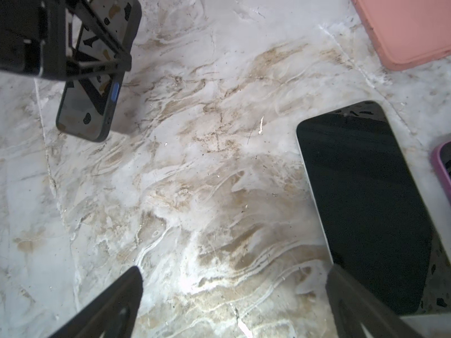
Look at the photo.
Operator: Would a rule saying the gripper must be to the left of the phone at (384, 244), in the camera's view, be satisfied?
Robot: yes
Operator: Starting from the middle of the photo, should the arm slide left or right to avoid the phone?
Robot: left
